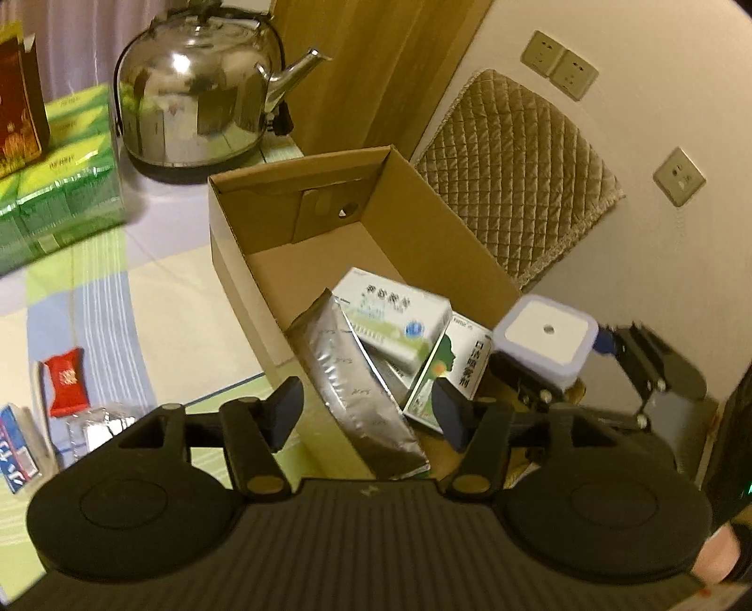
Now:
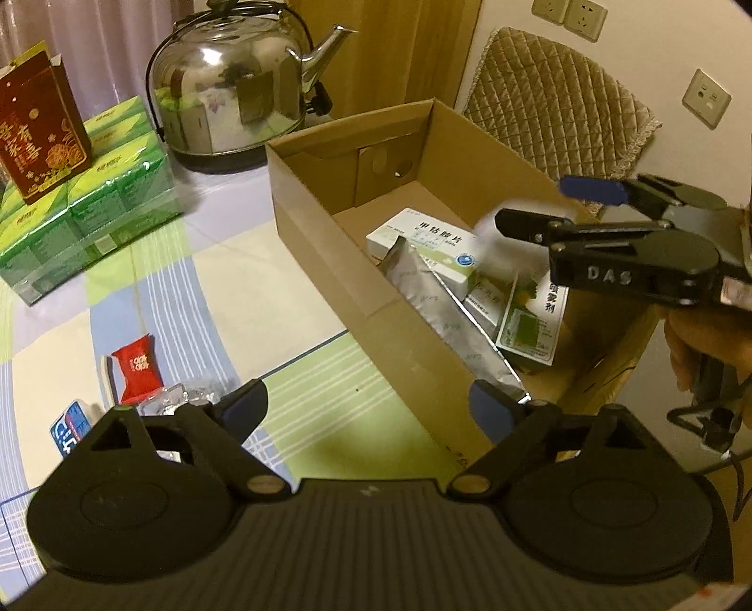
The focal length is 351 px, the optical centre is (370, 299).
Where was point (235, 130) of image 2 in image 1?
[190, 142]
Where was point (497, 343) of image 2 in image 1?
[404, 411]
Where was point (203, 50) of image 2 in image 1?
[174, 56]
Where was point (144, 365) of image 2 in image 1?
[73, 380]
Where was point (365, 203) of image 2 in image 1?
[303, 240]
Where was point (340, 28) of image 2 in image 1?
[314, 53]
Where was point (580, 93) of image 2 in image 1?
[549, 151]
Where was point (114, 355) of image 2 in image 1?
[46, 363]
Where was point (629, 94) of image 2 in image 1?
[599, 160]
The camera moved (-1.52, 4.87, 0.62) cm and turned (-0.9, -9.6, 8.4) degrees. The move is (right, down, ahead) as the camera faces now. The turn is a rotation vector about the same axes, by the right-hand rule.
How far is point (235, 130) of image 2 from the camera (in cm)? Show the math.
In image 1: (190, 142)
Lens distortion: too large to triangulate
Depth by eye ~ 41.5 cm
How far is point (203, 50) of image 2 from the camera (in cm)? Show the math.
In image 1: (174, 56)
Lens distortion: too large to triangulate
Depth by eye ~ 32.7 cm
